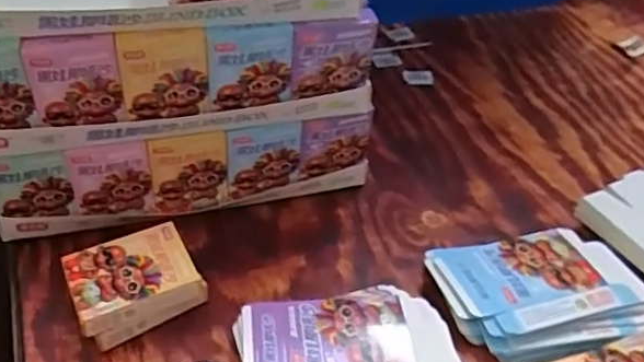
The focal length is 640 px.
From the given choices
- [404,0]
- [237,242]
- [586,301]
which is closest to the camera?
[586,301]

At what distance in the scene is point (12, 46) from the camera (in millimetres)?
435

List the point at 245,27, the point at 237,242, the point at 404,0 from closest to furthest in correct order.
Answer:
1. the point at 245,27
2. the point at 237,242
3. the point at 404,0

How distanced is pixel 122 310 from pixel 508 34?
0.619m

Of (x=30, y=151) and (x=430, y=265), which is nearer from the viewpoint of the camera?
(x=30, y=151)

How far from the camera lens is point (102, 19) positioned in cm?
43.8

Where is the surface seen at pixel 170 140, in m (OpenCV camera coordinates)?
(-0.125, -0.033, 0.517)

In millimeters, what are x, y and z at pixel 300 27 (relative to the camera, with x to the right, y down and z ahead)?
(-16, -116, 479)

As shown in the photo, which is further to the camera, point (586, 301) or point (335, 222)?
point (335, 222)

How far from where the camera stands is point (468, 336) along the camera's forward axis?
1.643 ft

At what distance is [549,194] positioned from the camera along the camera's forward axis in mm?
635

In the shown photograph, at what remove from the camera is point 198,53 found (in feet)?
1.544

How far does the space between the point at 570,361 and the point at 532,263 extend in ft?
0.283

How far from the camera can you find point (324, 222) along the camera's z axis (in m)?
0.592

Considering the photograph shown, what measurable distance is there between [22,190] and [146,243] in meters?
0.114

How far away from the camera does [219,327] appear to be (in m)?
0.504

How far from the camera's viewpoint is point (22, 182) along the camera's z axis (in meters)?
0.501

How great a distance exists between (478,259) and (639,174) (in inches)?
7.20

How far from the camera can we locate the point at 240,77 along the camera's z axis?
1.609ft

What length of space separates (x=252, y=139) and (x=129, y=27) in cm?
14.3

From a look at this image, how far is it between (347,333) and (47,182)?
270 millimetres

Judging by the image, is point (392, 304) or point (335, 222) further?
point (335, 222)

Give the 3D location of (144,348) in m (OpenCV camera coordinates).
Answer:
(-0.137, 0.129, 0.488)
